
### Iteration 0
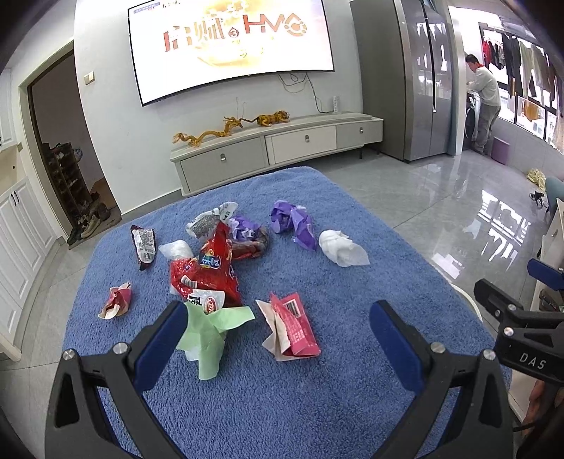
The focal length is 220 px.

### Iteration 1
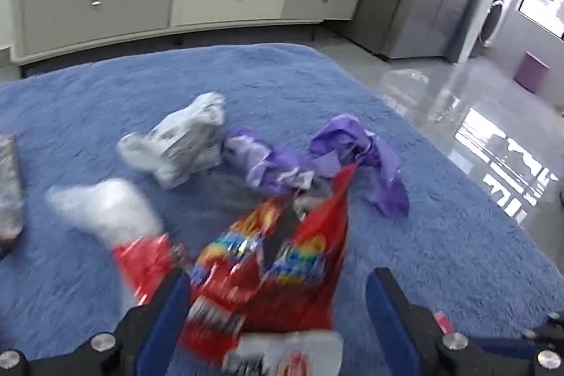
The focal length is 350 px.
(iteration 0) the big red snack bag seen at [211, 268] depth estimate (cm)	22.2
